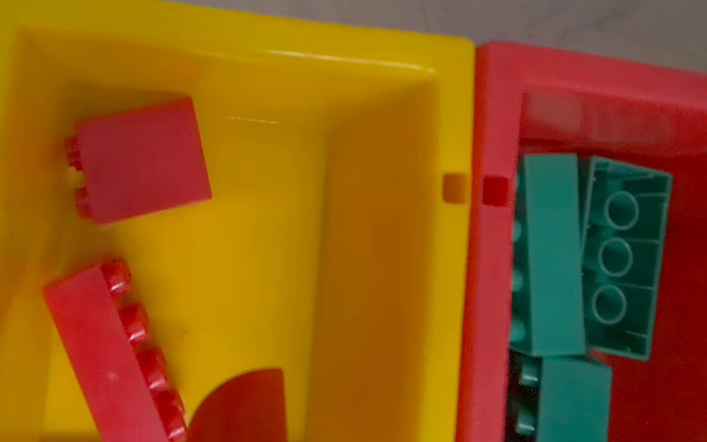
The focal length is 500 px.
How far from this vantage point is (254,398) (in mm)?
89

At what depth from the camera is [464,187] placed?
0.135 m

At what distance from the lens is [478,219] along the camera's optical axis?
13.5 centimetres

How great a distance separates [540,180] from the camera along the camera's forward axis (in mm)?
196

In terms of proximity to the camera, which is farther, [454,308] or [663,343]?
[663,343]

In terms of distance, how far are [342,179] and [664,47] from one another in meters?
0.158

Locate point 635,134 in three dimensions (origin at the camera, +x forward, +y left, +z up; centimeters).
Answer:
(18.8, -8.2, 2.6)

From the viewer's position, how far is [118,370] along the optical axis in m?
0.145

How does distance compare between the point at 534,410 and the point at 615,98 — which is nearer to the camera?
the point at 615,98

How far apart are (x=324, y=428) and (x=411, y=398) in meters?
0.060

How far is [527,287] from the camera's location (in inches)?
7.69

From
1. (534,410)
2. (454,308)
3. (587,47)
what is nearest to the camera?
(454,308)

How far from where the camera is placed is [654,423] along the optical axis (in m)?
0.227

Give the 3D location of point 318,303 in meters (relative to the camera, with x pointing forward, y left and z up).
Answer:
(0.198, 0.015, -0.029)

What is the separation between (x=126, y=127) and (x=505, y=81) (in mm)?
104

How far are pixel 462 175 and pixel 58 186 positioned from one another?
0.389 feet

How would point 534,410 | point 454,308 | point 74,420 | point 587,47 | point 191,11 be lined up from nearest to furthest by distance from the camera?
1. point 191,11
2. point 454,308
3. point 74,420
4. point 534,410
5. point 587,47

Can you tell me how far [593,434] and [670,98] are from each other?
0.105m

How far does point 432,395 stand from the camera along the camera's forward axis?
0.434ft

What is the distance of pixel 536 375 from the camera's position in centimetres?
20.5

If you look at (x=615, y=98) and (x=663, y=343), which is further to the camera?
(x=663, y=343)

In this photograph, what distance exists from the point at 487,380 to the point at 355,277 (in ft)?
0.158

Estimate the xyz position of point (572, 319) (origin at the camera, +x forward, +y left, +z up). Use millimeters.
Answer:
(200, -68, -30)
